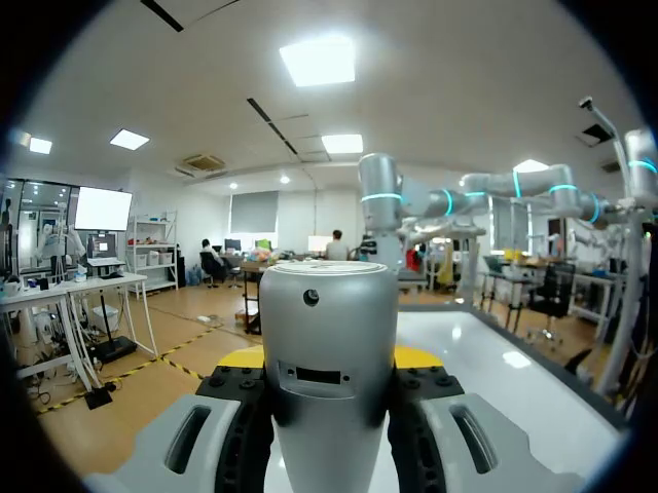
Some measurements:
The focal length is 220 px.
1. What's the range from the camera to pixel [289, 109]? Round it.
218 centimetres
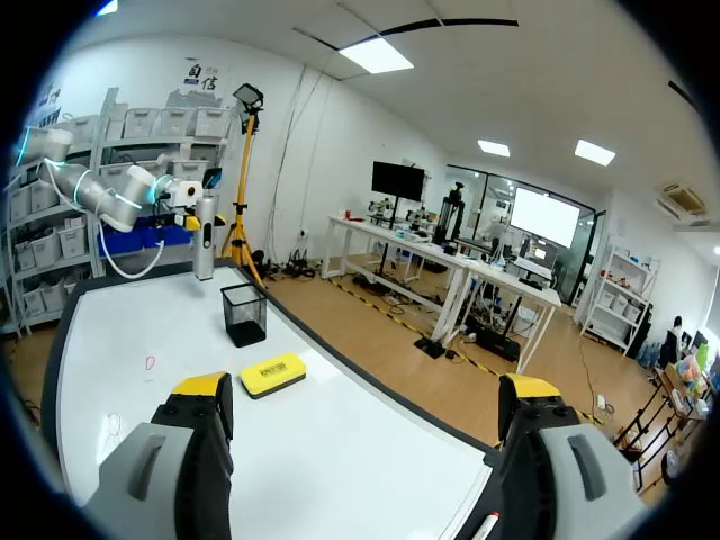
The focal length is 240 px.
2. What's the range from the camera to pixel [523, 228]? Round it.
169 centimetres
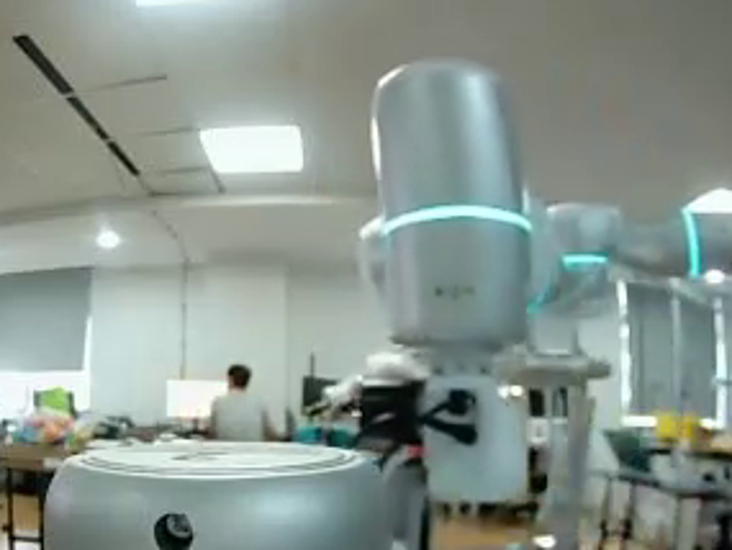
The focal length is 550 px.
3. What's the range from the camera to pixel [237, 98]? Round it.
290 centimetres
